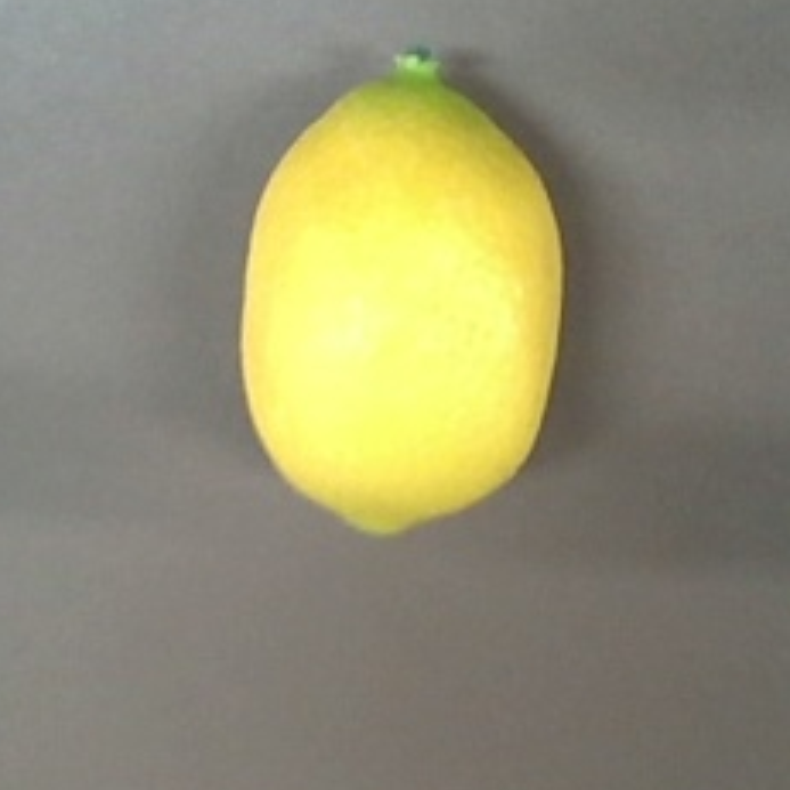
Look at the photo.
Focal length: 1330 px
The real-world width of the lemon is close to 0.06 metres.
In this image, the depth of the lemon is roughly 0.24 metres.
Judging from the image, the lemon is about 0.10 metres long.
